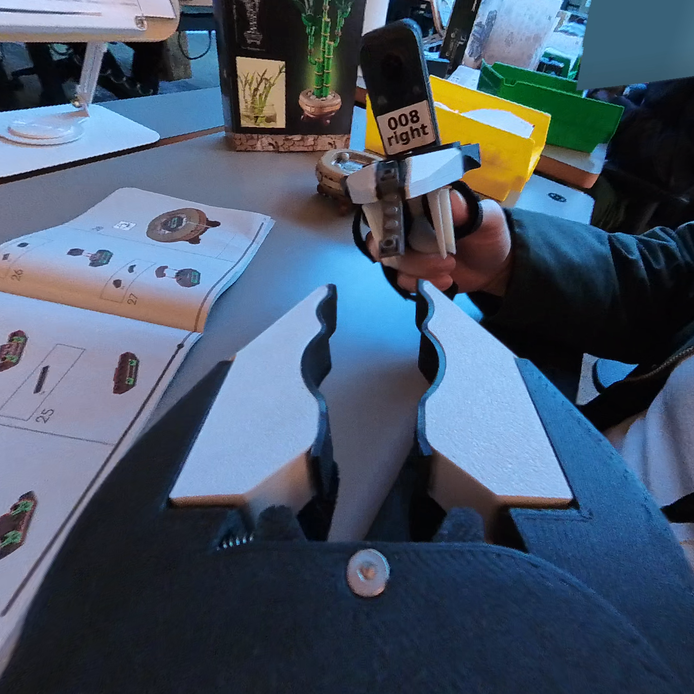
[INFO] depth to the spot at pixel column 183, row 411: 9 centimeters
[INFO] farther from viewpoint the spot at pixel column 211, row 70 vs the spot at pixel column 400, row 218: The spot at pixel column 211, row 70
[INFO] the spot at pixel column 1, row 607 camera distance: 19 centimeters
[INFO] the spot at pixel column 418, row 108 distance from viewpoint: 25 centimeters
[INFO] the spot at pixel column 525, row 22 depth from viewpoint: 119 centimeters
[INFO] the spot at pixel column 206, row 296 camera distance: 31 centimeters
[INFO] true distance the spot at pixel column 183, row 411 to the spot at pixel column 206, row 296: 25 centimeters
